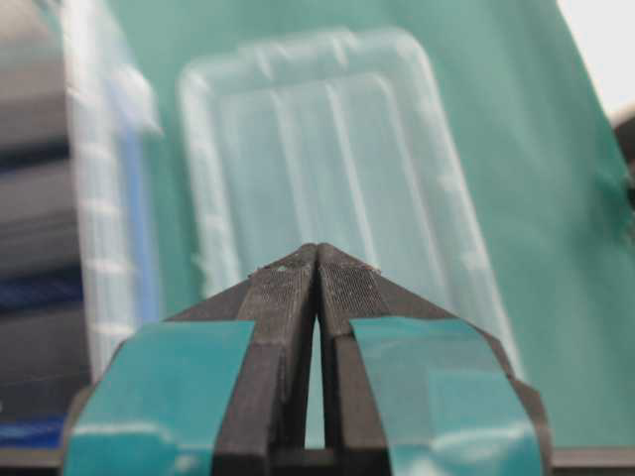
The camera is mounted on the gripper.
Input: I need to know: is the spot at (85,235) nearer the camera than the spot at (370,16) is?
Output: Yes
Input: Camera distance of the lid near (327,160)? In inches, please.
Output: 19.3
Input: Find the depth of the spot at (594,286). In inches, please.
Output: 18.2
